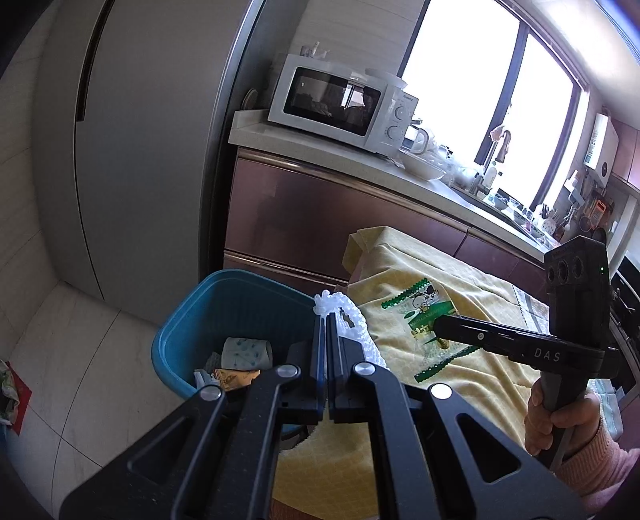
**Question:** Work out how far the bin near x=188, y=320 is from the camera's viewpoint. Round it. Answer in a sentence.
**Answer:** The distance between the lens and the bin near x=188, y=320 is 27 centimetres.

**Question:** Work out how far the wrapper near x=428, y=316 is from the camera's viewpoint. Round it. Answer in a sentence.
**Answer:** The distance between the lens and the wrapper near x=428, y=316 is 18 centimetres.

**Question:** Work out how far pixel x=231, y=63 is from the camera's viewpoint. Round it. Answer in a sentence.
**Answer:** The distance between the lens and pixel x=231, y=63 is 37 centimetres.

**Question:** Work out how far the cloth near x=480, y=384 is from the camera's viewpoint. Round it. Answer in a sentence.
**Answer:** The distance between the lens and the cloth near x=480, y=384 is 22 centimetres.

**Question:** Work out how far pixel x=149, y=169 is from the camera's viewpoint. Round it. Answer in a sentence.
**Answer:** The distance between the lens and pixel x=149, y=169 is 47 centimetres.

